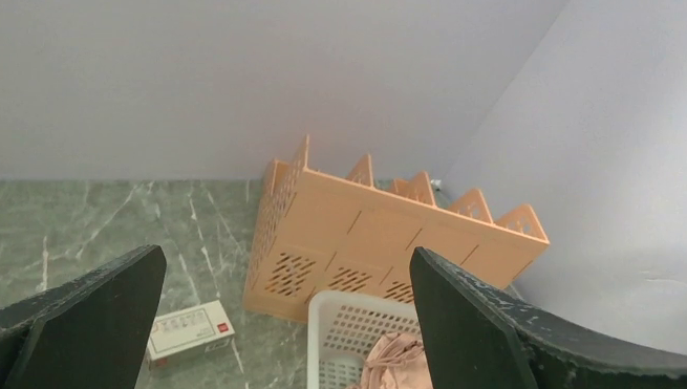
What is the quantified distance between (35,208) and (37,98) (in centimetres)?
16.1

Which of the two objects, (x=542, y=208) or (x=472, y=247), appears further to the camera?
(x=542, y=208)

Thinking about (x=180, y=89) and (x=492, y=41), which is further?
(x=492, y=41)

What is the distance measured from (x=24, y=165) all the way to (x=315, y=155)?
503 mm

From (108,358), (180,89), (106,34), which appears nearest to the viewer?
(108,358)

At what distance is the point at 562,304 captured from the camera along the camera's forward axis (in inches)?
36.14

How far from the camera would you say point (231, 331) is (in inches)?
22.71

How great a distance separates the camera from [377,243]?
0.57m

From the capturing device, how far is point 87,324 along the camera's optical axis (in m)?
0.09

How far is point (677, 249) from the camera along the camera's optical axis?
76.5 cm

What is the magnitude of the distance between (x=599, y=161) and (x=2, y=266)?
970 mm

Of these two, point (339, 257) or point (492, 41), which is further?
point (492, 41)

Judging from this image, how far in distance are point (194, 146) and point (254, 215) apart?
6.29 inches

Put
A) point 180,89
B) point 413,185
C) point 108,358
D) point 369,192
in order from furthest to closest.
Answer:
point 413,185 > point 180,89 > point 369,192 > point 108,358

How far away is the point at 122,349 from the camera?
0.11 m

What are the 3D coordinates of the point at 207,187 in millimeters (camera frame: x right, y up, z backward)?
(-248, 13, -805)

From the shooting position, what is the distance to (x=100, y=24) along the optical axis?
56.4cm

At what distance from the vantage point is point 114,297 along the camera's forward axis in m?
0.11

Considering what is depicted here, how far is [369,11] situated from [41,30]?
473 mm

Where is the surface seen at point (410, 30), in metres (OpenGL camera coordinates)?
(0.114, 0.282, -0.796)

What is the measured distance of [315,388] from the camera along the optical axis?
1.619 ft

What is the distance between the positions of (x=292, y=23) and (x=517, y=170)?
22.94 inches

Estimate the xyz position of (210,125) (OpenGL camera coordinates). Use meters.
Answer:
(-0.225, 0.116, -0.747)
